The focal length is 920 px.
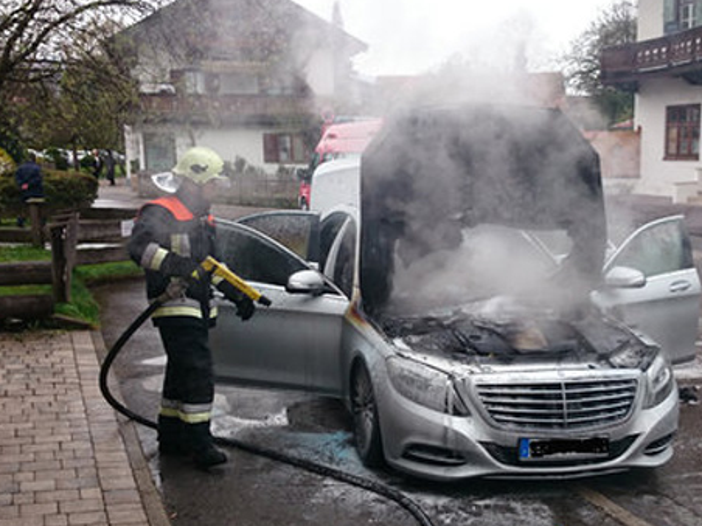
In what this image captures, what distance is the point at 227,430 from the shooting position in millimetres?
6609

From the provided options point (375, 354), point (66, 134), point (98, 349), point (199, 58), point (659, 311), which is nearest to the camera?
point (375, 354)

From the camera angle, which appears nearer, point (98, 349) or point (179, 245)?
point (179, 245)

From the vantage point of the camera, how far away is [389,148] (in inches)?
246

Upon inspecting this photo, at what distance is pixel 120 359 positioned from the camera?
8703mm

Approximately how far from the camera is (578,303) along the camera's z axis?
20.3ft

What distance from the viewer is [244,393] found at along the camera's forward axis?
7.65 m

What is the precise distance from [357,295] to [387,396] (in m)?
1.10

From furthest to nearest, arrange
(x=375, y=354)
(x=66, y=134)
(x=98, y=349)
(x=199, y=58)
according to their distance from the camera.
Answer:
(x=66, y=134)
(x=199, y=58)
(x=98, y=349)
(x=375, y=354)

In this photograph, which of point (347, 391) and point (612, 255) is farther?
point (612, 255)

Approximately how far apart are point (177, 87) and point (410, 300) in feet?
34.2

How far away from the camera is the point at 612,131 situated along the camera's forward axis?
99.0 ft

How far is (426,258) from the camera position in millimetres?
6483

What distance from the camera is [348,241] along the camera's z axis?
6.84 m

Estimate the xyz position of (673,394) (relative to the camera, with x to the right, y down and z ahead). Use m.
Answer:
(1.92, 0.79, 5.42)

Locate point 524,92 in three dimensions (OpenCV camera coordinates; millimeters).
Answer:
(1479, -1457, 7860)

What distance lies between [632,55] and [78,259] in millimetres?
18664

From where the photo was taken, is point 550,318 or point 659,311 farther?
point 659,311

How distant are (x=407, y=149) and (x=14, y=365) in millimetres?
4281

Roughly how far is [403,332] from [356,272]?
954 millimetres

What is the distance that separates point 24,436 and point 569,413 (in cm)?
362

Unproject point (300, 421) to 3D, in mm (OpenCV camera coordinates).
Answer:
(-377, 1185, 6831)

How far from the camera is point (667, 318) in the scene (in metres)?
6.99
